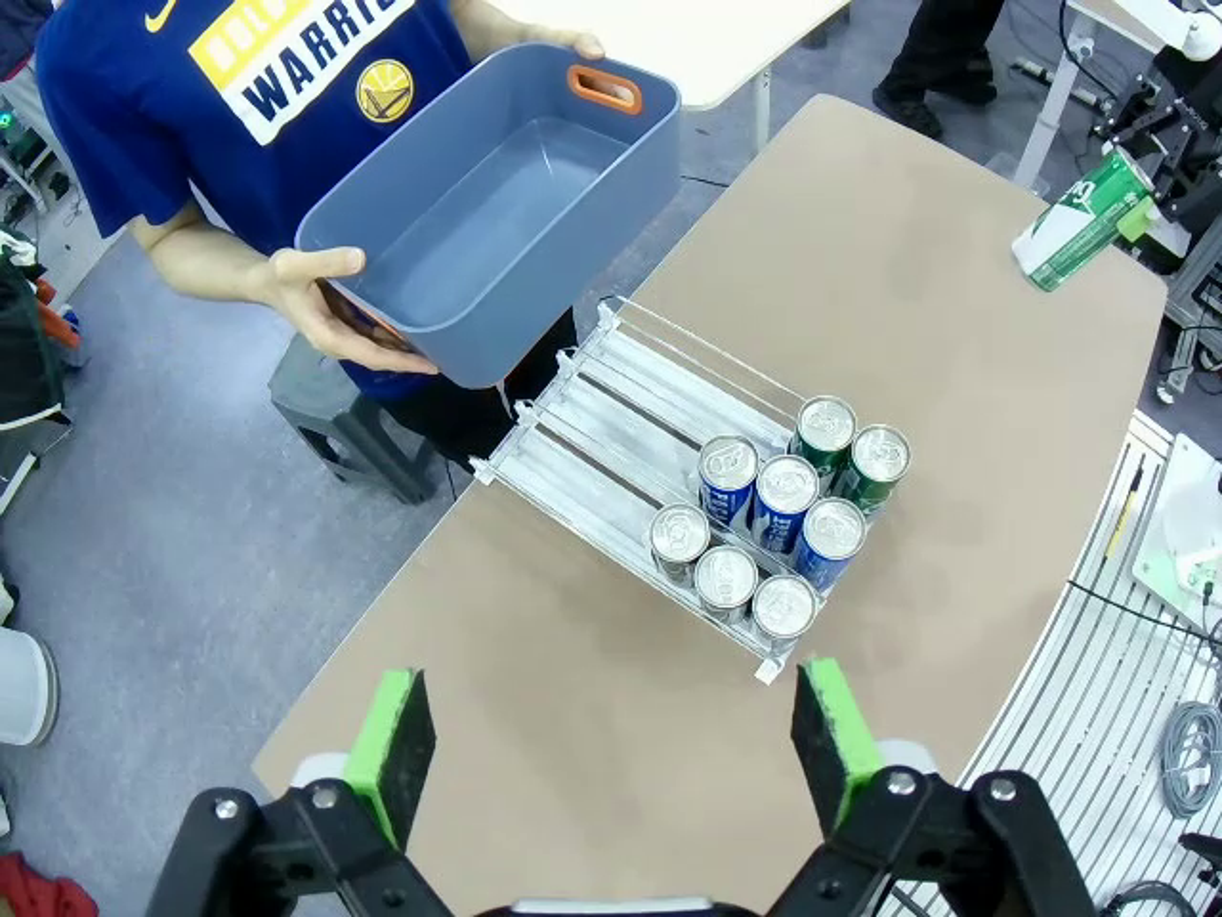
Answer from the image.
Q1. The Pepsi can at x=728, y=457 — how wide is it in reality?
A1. Somewhere near 1.7 in.

